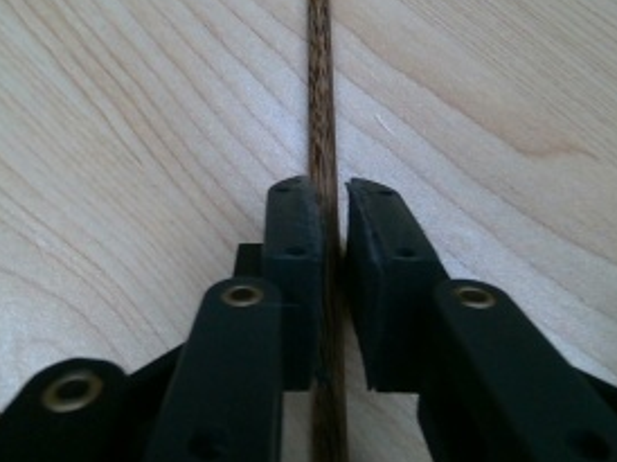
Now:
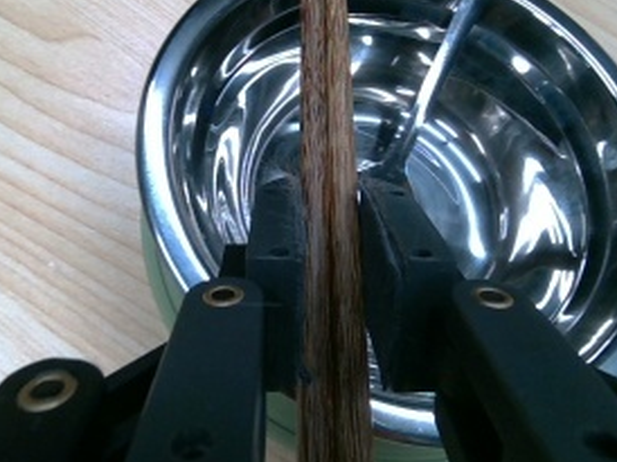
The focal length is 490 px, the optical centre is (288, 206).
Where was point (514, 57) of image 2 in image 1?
out of view
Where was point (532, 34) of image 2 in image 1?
out of view
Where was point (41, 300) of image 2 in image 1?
out of view
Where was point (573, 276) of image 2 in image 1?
out of view
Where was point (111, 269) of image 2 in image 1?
out of view
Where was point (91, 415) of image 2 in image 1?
on the gripper
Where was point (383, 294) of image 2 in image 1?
on the gripper
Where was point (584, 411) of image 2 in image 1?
on the gripper
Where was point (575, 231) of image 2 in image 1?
out of view
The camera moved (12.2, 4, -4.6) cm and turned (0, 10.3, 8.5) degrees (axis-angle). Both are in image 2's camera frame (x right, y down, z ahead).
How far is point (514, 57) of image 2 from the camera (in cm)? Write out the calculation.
Same point in image 1: out of view, so can't triangulate
Depth: about 15.2 cm
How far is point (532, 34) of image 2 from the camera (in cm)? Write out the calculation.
Same point in image 1: out of view, so can't triangulate
Depth: about 14.8 cm
